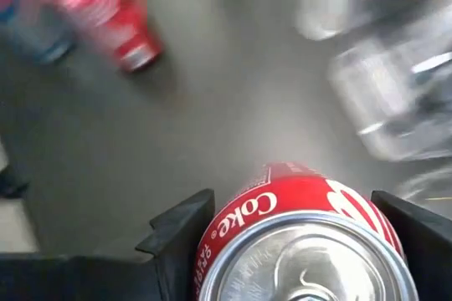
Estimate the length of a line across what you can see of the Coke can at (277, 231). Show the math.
Physical span: about 5.2 cm
Edge pixels: (206, 231), (394, 231)
Apparent span = 394 - 206 = 188 px
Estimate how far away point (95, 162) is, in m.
0.297
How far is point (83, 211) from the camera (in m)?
0.286
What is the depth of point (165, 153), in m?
0.301
